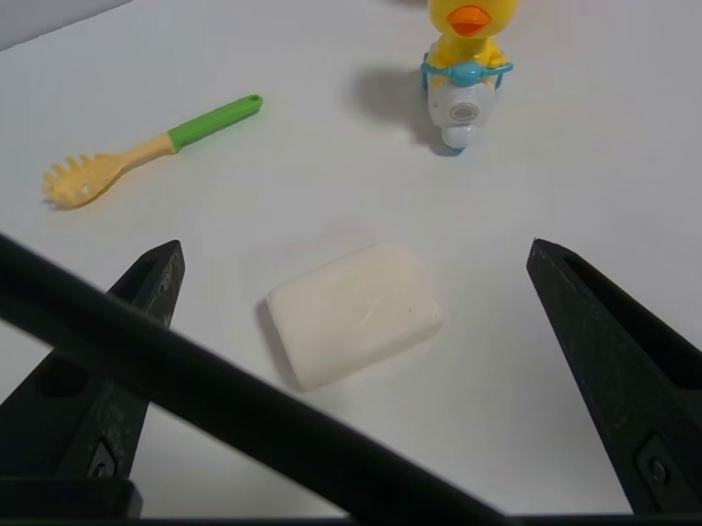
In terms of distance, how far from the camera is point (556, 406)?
0.248 m

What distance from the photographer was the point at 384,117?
0.352 metres

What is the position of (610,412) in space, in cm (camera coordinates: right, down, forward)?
(4.9, 2.8, 9.2)

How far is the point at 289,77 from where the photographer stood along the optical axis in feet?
1.251

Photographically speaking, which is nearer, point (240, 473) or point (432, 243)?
point (240, 473)

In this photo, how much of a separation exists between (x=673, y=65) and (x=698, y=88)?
0.083 feet

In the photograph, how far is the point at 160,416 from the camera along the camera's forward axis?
0.860 feet

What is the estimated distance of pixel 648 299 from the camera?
270 mm

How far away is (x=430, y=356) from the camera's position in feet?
0.871

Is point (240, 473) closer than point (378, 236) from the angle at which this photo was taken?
Yes

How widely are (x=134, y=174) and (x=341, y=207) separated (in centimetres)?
16.5

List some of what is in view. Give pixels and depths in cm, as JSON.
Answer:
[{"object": "white soap bar", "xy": [354, 312], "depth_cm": 25.3}]

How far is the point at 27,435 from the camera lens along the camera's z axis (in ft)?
0.207

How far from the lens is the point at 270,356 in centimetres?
27.3

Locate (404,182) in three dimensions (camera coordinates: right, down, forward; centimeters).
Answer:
(3.5, -5.5, 32.2)

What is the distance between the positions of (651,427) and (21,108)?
1.631ft

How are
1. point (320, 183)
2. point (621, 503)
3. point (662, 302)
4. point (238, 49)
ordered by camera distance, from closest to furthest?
point (621, 503), point (662, 302), point (320, 183), point (238, 49)
